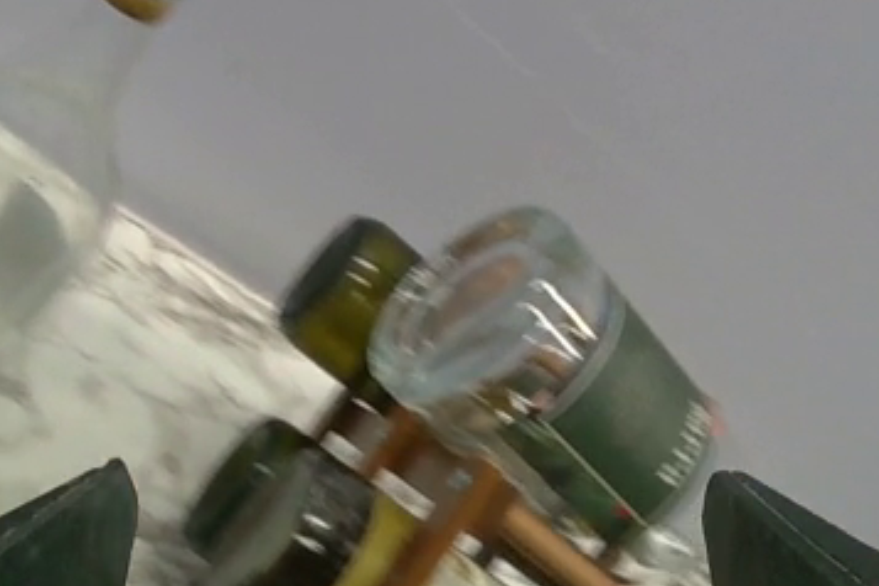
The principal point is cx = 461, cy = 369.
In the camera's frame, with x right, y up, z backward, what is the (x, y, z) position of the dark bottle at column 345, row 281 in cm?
(-5.4, 4.1, -45.2)
